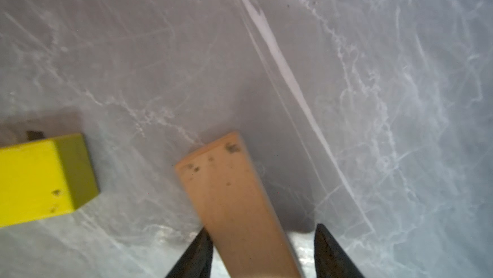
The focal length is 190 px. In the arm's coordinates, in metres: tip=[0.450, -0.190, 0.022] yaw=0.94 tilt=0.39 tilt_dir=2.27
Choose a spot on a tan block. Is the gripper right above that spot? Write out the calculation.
Tan block: pixel (228, 189)
Where the gripper would land: (265, 234)
Offset right in the picture: about -0.016 m
Offset up in the picture: about 0.028 m
Picture right, in the arm's axes = (cos(yaw), sin(yaw)) = (cos(0.94), sin(0.94)) = (0.590, 0.808)
Picture up, in the arm's axes = (-sin(yaw), cos(yaw)) = (-0.808, 0.590)
Move = offset right * picture right + offset up * picture up = -0.016 * (0.590, 0.808) + 0.028 * (-0.808, 0.590) = (-0.032, 0.004) m
Target = tip + move = (0.450, -0.190) + (-0.032, 0.004) = (0.418, -0.186) m
Distance to move = sqrt((-0.032)^2 + 0.004^2) = 0.032 m
Lined up (within 0.02 m)? 0.032 >= 0.02, so no
